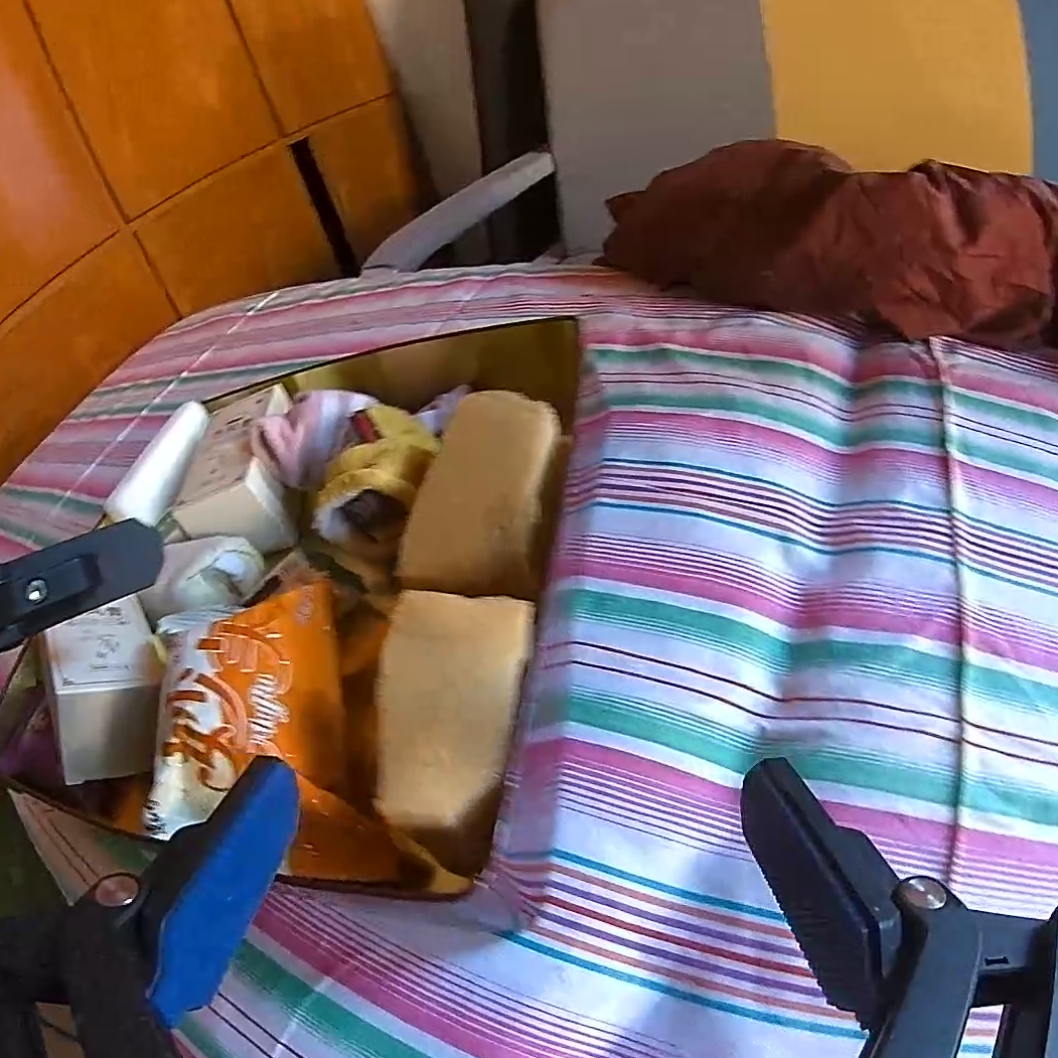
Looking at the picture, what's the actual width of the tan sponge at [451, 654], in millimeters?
34 millimeters
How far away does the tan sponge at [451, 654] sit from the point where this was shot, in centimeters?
16.0 centimeters
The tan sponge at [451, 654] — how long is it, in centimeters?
6.5 centimeters
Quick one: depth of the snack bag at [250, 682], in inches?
6.9 inches
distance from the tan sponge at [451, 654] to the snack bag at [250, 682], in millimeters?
67 millimeters
